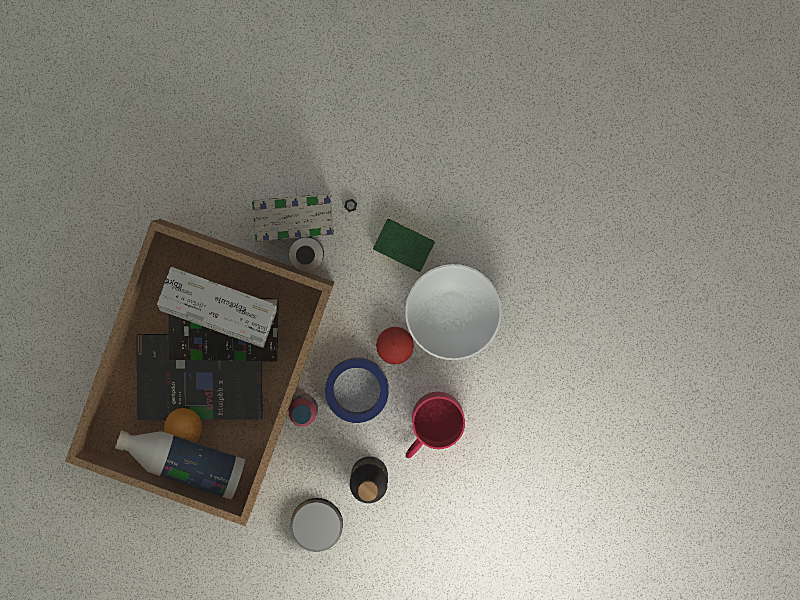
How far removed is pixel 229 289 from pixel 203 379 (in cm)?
23.4

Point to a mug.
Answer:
(436, 422)

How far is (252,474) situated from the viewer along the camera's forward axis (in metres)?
4.382

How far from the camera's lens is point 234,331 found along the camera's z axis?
416.9cm

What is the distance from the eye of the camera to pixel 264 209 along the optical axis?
4.283 metres

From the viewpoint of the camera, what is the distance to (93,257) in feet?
14.329

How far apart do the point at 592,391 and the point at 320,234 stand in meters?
0.515

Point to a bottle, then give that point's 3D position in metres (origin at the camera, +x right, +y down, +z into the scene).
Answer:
(306, 253), at (-0.147, -0.073, 4.250)

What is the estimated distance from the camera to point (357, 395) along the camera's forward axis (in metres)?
4.379

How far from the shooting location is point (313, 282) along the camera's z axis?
13.778ft

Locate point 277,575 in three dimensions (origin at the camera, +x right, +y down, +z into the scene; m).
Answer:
(-0.200, 0.449, 4.393)

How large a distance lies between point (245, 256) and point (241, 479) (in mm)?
405

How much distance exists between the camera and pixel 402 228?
4336mm

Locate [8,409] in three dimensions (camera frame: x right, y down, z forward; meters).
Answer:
(-0.636, 0.178, 4.379)

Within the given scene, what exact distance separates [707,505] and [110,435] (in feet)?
3.208

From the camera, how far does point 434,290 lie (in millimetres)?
4362
